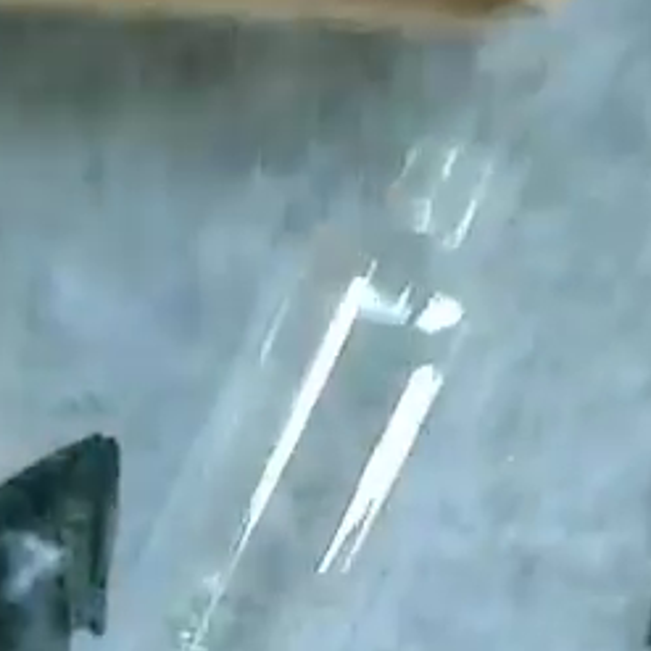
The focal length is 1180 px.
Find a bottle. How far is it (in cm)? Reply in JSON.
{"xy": [264, 565], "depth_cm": 22.7}
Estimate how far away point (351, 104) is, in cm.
21.5
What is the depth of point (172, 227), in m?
0.218
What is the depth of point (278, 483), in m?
0.225
